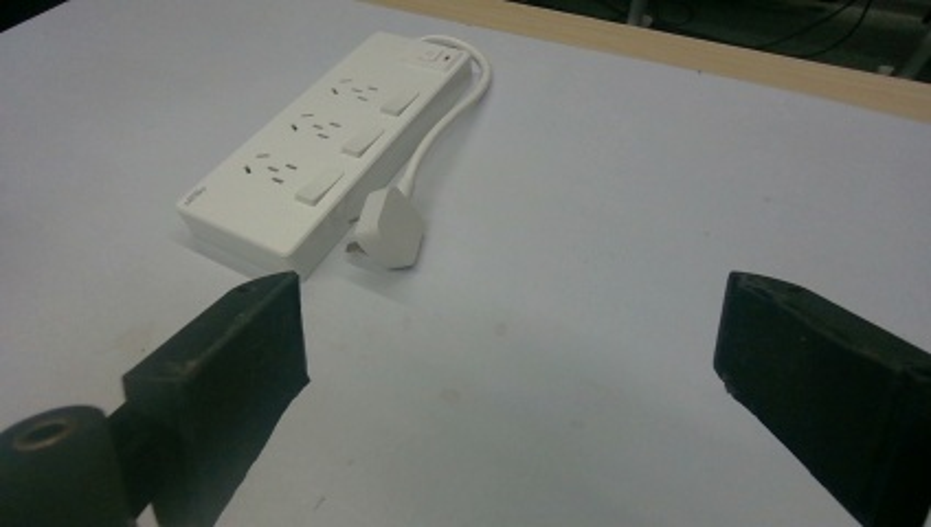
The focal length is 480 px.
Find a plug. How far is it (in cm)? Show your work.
Location: (389, 227)
Opposite edges: (378, 261), (403, 196)
Size in the image = sqrt((403 - 378)^2 + (261 - 196)^2) = 70 px
True size: about 3.9 cm
Distance = focal length * true size / size in the image = 480 * 3.9 / 70 = 26.7 cm
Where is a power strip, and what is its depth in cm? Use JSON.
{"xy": [273, 207], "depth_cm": 26.5}
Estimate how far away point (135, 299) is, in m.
0.260
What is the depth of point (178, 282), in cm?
26.6
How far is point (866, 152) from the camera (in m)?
0.309
